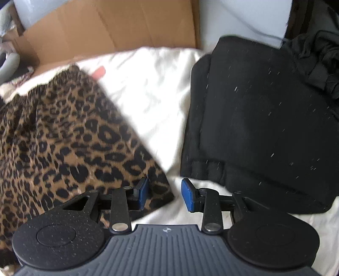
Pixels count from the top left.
Q1. Distance between the white sheet at pixel [152, 99] and the cardboard at pixel [109, 29] please
A1. Close to 27 cm.

Q2. Along the viewing direction, how far away is point [216, 128]?
A2. Somewhere near 18 cm.

Q3. Pick the farther one: the white sheet at pixel [152, 99] or the cardboard at pixel [109, 29].
A3. Probably the cardboard.

Q4. Could you estimate how far point [285, 140] is from the camera?
A4. Maybe 15 cm.

Q5. For this image, determine the depth of point [191, 91].
A5. 22 cm, roughly.

Q6. Which one's further back, point [239, 40] or point [211, 48]?
A6. Looks like point [211, 48].

Q7. Is point [272, 193] more than 20 cm from where the picture was taken? Return a boolean.
A7. false

